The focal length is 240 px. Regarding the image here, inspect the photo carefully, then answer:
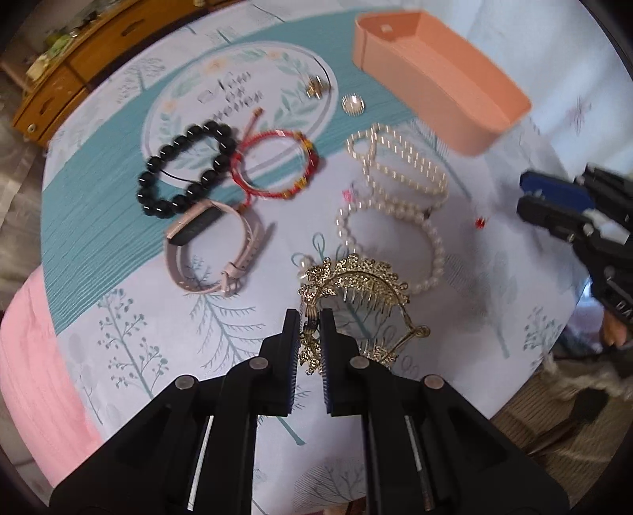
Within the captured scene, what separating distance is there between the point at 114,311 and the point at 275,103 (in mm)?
238

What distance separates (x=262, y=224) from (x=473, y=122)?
0.585 ft

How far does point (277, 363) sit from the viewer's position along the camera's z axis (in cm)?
8.2

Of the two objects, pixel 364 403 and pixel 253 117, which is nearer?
pixel 364 403

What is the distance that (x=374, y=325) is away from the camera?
15.4cm

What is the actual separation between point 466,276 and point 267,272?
0.148 m

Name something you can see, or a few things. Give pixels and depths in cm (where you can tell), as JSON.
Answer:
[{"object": "small red ring", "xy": [480, 223]}, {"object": "gold hair comb", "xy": [356, 281], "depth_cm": 13.2}]

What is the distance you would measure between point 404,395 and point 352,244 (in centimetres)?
11.1

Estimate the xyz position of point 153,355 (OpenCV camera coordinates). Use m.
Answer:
(-0.127, 0.086, 0.153)

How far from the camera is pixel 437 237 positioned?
16.2 cm

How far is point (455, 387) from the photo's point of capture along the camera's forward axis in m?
0.141

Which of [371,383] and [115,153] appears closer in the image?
[371,383]

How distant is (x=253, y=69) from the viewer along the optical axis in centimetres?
20.2

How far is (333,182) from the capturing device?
0.566 ft

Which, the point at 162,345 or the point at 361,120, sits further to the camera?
the point at 361,120

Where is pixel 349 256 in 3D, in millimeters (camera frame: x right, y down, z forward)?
(22, 4, 137)

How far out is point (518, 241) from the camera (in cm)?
15.9

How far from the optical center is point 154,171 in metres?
0.177
